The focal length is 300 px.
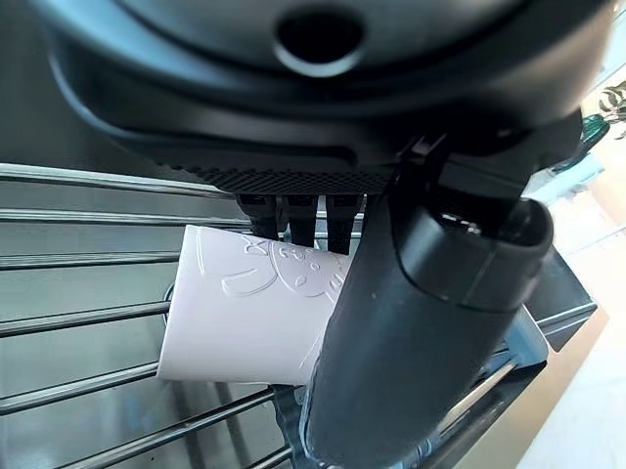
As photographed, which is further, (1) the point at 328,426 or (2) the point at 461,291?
(1) the point at 328,426

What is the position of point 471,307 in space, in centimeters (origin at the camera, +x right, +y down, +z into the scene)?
(3.1, 1.3, 6.4)

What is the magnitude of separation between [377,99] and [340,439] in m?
0.10

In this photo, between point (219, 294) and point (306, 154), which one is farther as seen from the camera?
point (219, 294)

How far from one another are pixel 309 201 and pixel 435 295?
3.16 inches

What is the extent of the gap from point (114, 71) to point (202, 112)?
0.043ft

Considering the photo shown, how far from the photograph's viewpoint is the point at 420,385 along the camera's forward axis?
78mm

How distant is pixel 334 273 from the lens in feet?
0.44

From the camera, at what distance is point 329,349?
0.10 metres

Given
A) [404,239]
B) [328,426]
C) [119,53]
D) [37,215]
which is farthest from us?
[37,215]

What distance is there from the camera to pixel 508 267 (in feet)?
0.20

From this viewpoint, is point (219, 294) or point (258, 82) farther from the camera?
point (219, 294)

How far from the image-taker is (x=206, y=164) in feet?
0.22

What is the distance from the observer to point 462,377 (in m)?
0.07

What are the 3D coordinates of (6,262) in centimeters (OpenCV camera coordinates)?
(-17.1, 0.8, 15.6)

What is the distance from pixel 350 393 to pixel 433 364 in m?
0.03

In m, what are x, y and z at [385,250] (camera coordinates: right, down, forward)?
(0.014, 0.001, 0.069)

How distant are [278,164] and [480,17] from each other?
4.3 cm

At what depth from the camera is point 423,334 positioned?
2.76 inches

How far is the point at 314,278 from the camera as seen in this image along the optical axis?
5.12 inches

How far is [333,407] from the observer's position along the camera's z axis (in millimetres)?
95

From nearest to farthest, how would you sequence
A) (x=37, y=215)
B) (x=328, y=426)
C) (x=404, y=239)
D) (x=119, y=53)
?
(x=119, y=53) → (x=404, y=239) → (x=328, y=426) → (x=37, y=215)

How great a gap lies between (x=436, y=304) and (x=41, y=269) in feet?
0.67
